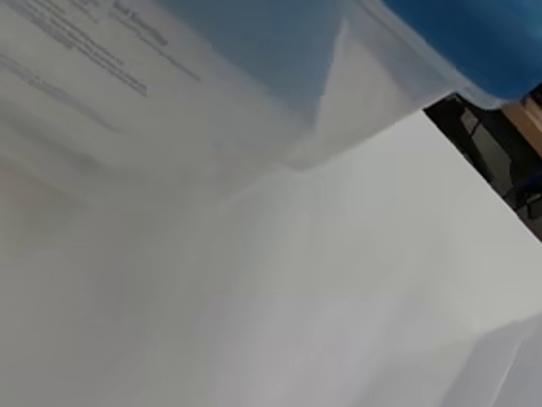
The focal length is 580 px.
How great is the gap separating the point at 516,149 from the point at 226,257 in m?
0.875

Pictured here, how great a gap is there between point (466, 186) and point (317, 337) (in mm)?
283

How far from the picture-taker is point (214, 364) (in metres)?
0.301

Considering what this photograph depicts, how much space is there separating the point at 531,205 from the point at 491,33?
3.217 feet

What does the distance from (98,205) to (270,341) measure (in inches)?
4.76

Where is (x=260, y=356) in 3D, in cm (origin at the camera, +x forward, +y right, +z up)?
(32.0, -0.6, -8.4)

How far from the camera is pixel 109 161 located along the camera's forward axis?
0.316m

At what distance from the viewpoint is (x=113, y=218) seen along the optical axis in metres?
0.304

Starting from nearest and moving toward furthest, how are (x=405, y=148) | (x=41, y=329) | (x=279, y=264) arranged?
(x=41, y=329)
(x=279, y=264)
(x=405, y=148)

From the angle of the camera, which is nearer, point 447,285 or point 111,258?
point 111,258

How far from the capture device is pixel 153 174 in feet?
1.093

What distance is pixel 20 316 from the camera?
0.253 m

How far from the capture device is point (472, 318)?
463 millimetres

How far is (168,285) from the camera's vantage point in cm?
30.5

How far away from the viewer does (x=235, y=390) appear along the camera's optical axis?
0.301m

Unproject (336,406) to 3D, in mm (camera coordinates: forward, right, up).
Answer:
(337, 38, -117)

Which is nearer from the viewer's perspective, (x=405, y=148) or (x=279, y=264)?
(x=279, y=264)
